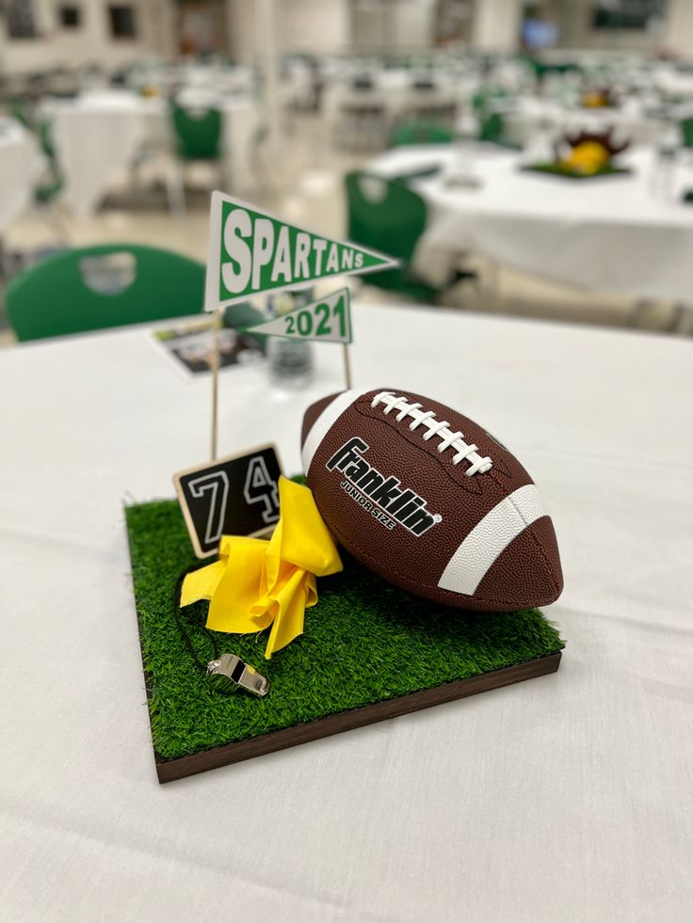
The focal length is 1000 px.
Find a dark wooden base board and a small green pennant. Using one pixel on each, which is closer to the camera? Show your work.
Dark wooden base board: pixel (349, 721), depth ≈ 76.1 cm
Small green pennant: pixel (272, 254), depth ≈ 88.2 cm
Compare the depths: 76.1 < 88.2
Closer: dark wooden base board
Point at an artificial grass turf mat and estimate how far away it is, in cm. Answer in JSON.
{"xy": [317, 662], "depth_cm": 78.2}
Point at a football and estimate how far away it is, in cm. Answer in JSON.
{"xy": [429, 501], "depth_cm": 78.7}
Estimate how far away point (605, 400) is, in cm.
124.8
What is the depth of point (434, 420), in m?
0.828
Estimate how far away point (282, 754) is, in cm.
75.1
